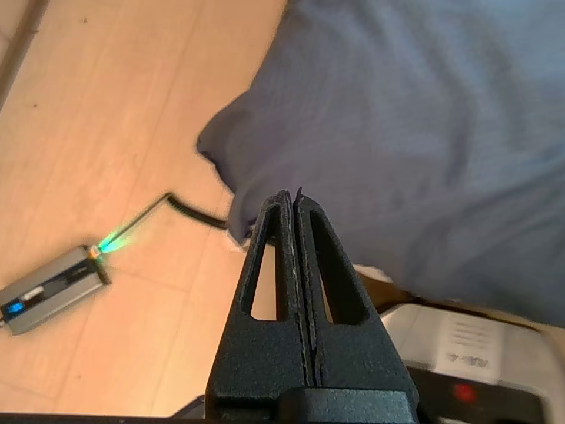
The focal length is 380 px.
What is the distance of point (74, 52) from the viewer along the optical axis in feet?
3.367

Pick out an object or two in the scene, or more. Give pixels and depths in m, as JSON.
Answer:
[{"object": "power adapter", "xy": [48, 288], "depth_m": 0.902}]

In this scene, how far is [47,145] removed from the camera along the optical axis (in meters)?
0.983

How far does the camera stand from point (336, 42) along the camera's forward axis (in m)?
0.333

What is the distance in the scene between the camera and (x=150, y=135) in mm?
994

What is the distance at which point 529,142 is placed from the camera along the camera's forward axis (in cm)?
31.8

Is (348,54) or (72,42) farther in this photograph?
(72,42)

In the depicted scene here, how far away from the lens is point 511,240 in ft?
1.163

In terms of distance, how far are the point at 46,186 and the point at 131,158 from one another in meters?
0.238

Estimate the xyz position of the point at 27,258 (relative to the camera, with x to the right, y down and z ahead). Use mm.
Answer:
(-657, 120, 937)

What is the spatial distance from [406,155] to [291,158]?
0.320ft

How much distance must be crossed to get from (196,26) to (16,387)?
1.033 m

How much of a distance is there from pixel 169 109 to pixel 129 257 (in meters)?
0.404

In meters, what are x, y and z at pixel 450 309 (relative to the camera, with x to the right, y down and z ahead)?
(0.287, 0.167, 0.672)

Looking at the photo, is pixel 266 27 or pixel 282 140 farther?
pixel 266 27

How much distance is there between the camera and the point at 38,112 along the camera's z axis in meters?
0.996

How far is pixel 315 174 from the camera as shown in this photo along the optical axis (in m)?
0.349
